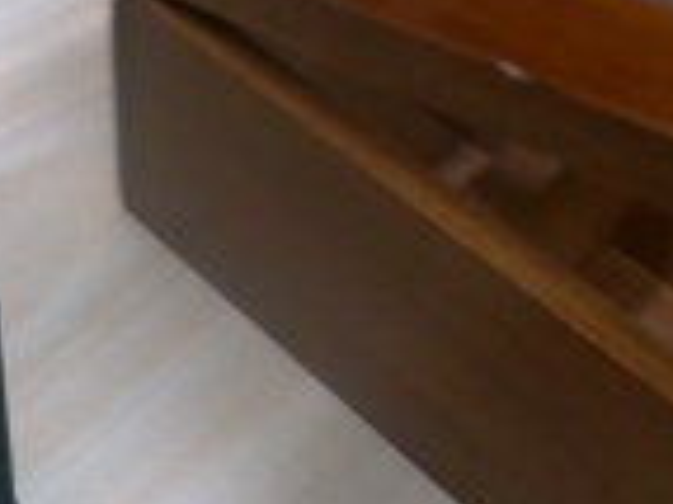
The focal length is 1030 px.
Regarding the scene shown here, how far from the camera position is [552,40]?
0.420 ft

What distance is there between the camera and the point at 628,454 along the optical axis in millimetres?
131

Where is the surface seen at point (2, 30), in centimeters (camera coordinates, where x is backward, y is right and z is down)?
(-21.9, -7.3, -4.8)

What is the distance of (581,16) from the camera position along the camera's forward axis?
126 mm

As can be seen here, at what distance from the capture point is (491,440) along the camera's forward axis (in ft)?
0.484

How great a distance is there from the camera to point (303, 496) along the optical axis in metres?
0.160

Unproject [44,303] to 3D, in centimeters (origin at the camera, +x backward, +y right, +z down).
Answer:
(-17.6, -5.1, 0.9)

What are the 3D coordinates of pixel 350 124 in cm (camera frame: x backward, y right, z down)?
(-14.2, 0.2, -1.7)

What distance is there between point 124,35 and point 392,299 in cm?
6.0

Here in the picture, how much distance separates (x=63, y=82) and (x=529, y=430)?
0.124 m

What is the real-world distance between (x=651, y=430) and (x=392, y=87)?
0.177 feet

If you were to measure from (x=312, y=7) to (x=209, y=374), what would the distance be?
6.6 cm

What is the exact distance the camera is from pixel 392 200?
0.137 meters

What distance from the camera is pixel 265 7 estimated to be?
0.141 metres

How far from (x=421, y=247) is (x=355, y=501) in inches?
1.85

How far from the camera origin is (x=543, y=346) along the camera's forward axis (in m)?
0.131

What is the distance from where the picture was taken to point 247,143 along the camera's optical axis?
0.503 ft
